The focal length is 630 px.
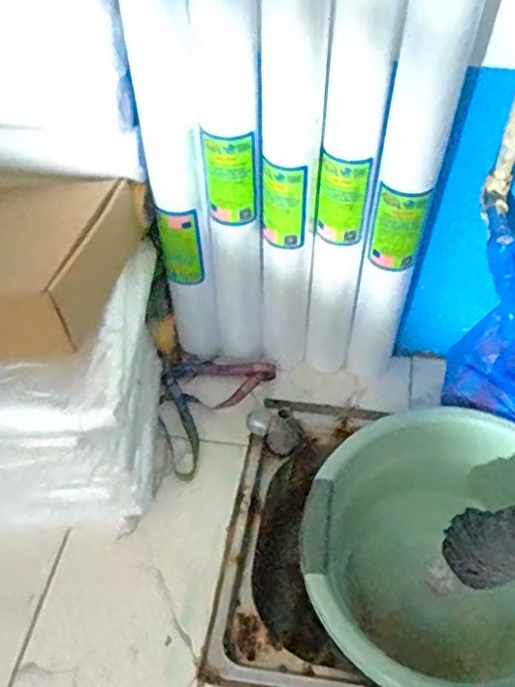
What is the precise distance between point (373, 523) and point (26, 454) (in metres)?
0.454

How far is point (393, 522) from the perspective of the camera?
838 mm

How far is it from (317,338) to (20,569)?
0.463 meters

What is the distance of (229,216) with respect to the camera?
72.1cm

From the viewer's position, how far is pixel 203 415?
840mm

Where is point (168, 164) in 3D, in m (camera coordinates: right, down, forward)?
(-0.095, -0.191, 0.697)

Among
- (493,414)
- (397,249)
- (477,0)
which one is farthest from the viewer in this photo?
(493,414)

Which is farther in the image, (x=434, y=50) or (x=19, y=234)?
(x=19, y=234)

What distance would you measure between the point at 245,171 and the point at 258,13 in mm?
156

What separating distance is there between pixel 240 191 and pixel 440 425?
0.384 meters

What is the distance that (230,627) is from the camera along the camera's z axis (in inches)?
26.48

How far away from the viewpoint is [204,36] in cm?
59.2

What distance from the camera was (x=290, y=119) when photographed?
2.093 feet

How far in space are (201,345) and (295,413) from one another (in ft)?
0.537

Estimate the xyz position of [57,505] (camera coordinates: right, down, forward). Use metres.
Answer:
(-0.218, 0.177, 0.696)

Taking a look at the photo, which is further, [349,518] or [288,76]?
[349,518]

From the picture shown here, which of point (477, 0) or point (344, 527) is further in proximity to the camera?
point (344, 527)

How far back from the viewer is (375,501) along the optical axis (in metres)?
0.844

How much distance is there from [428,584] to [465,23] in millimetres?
647

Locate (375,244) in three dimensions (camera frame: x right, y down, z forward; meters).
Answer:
(0.132, -0.110, 0.708)

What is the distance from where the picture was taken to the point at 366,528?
0.838 meters

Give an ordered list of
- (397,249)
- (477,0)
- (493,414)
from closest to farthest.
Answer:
(477,0), (397,249), (493,414)

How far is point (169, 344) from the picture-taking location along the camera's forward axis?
87.5 cm
